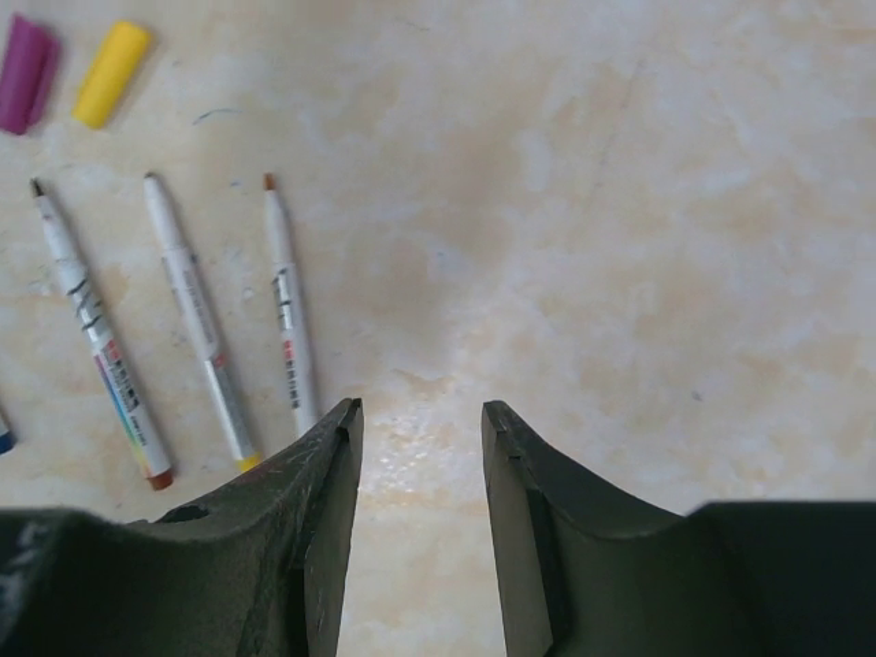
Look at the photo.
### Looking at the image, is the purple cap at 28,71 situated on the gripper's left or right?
Left

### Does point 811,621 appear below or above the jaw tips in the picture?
Below

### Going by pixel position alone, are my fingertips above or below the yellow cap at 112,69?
Below

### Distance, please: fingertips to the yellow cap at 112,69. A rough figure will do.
17 cm

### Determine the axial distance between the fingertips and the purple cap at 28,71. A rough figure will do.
12 cm

